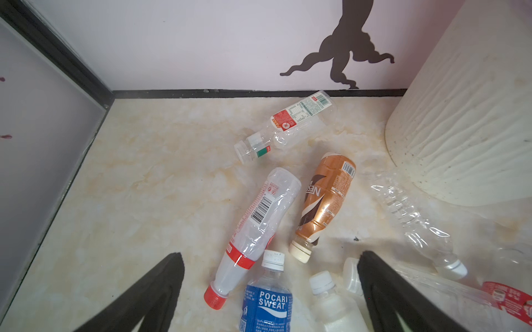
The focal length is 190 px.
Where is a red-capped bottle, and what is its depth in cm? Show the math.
Position in the image: (253, 230)
Edges: (235, 230), (265, 249)
Apparent size = √((265 − 235)² + (249 − 230)²) = 36 px
Real size ≈ 5.1 cm
Depth = focal length × real size / apparent size = 190 × 5.1 / 36 = 26.9 cm
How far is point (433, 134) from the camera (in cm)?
26.2
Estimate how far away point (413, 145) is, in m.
0.302
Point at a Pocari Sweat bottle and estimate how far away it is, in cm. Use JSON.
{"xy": [268, 305], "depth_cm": 21.8}
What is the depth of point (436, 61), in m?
0.248
